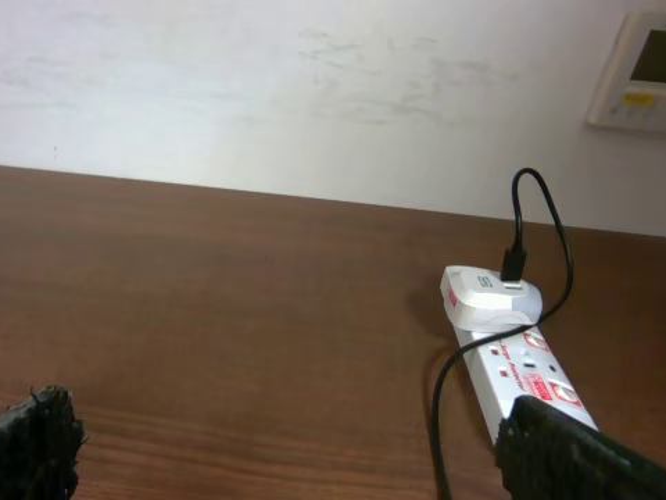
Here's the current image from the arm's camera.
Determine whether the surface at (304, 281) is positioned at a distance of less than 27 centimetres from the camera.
no
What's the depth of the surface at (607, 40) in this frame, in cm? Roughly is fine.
53 centimetres
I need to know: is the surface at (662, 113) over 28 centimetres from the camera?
yes
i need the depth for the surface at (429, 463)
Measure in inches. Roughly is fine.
11 inches
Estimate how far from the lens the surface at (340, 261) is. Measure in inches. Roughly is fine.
19 inches
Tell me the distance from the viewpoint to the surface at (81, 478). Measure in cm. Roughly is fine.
24 centimetres
